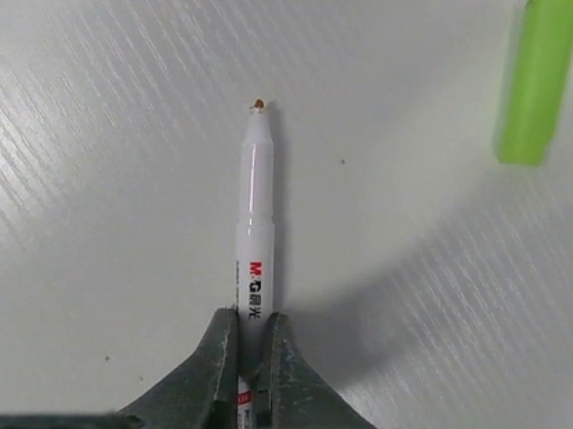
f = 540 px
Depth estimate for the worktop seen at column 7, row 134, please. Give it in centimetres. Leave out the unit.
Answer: 13.9
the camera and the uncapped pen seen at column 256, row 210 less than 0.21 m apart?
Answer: yes
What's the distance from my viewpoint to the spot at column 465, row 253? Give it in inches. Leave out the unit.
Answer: 5.8
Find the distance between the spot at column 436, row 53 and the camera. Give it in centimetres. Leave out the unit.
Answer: 14.0
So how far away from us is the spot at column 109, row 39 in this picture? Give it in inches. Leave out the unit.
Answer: 5.4
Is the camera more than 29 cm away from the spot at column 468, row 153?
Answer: no
